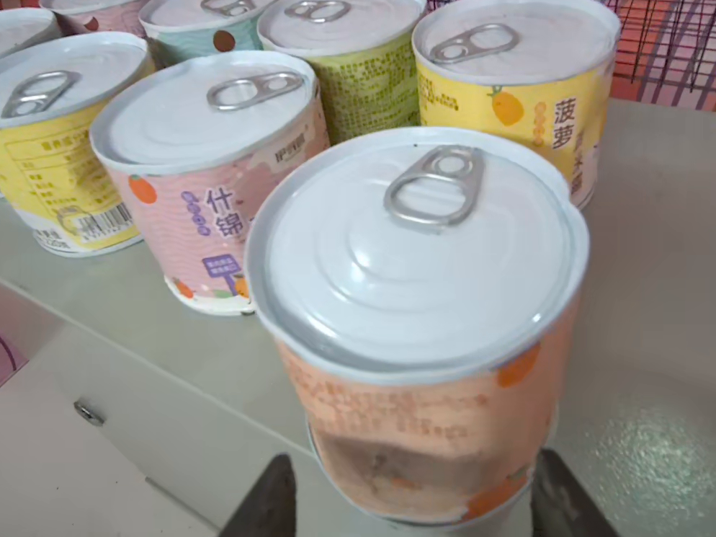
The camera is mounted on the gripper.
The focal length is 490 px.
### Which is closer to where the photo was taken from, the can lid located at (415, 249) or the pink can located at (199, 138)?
can lid

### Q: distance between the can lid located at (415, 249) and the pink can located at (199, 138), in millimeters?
88

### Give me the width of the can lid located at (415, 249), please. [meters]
0.069

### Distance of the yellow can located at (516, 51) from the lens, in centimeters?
17.2

